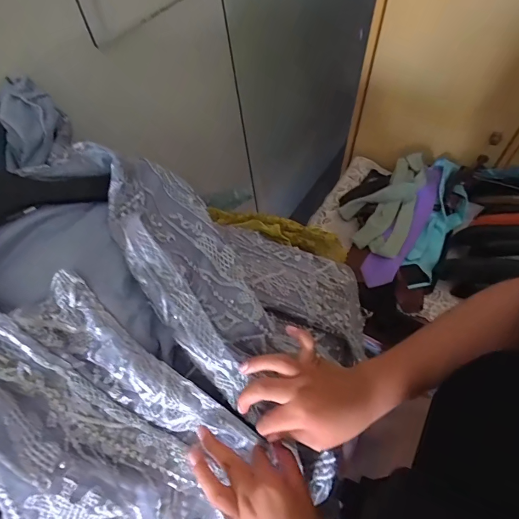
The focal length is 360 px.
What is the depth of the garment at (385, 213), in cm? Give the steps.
Endpoints: (341, 217), (422, 154)
Physical span: about 23.1 cm
Span in pixels = sqrt((422 - 341)^2 + (217 - 154)^2) = 103 px
Distance from the camera = focal length * physical span / span in pixels = 360 * 23.1 / 103 = 80.7 cm
